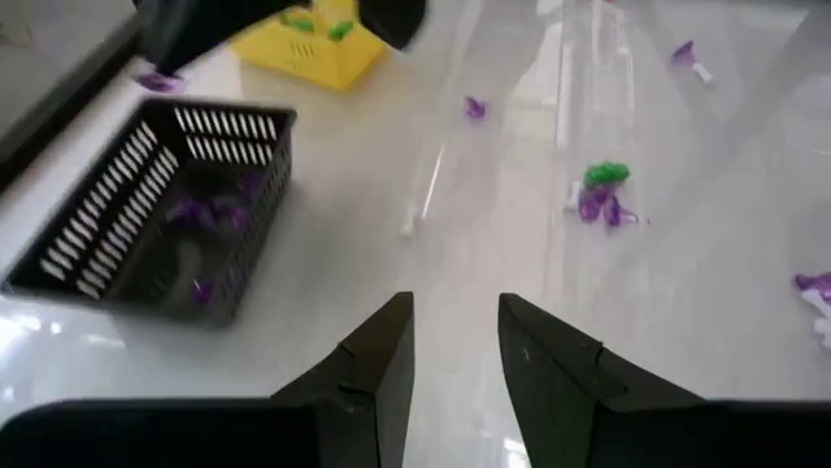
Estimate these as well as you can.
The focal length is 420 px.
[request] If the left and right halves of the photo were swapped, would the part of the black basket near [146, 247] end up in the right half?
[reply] Yes
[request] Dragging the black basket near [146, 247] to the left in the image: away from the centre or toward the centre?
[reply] Away from the centre
